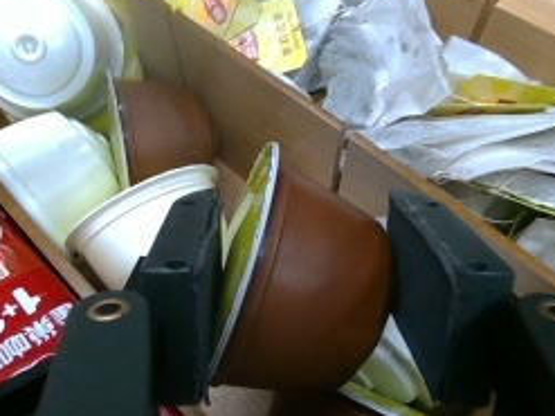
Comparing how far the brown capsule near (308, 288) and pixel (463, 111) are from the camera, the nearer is the brown capsule near (308, 288).
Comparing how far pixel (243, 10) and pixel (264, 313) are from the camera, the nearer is pixel (264, 313).
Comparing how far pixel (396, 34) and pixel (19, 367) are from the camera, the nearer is pixel (19, 367).
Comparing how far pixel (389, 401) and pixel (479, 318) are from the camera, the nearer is pixel (479, 318).
